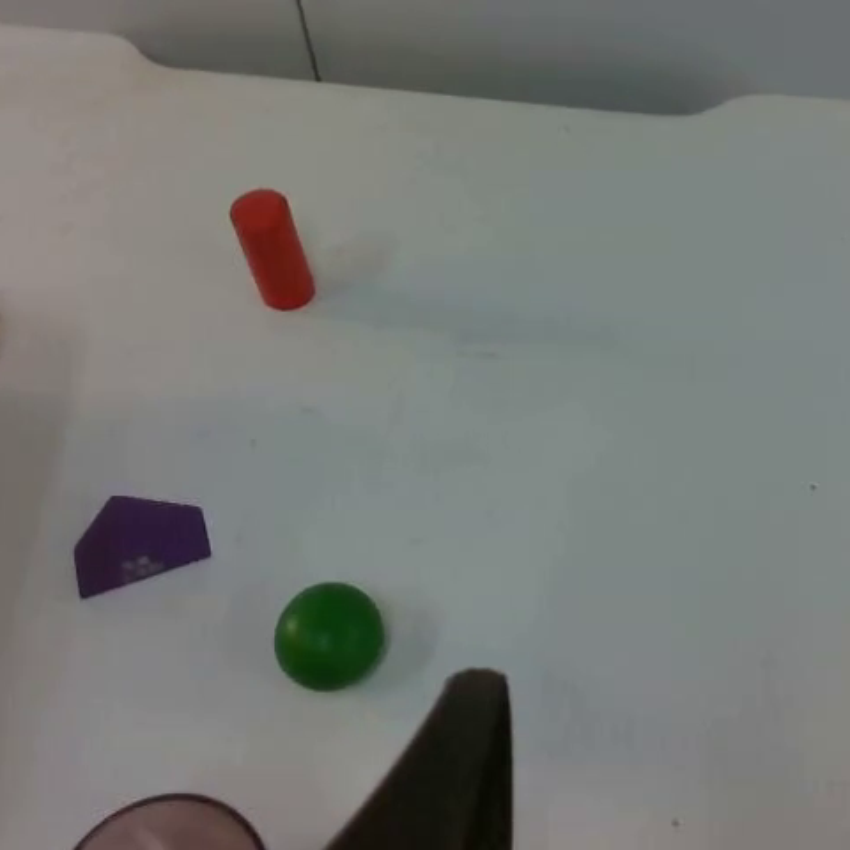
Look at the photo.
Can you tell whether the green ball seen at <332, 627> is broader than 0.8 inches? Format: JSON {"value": true}
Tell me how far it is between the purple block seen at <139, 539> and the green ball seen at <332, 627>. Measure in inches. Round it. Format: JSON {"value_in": 5}
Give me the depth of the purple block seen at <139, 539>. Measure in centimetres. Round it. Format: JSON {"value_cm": 50}
